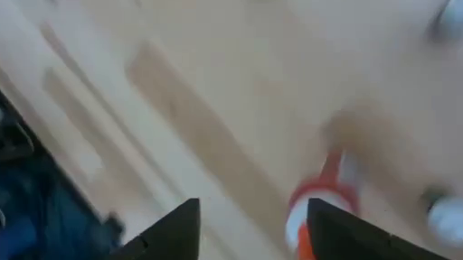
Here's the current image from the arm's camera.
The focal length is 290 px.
Exercise: find the lateral displacement from the fingertips to the white cap at (451, 220).
Answer:
Right 0.108 m
How far should the end effector advance along its axis to be level with the white cap at (451, 220)?
Answer:
0.036 m
Wrist camera view: which way, up or down, to aim the gripper at the white cap at (451, 220)?
Answer:
Down
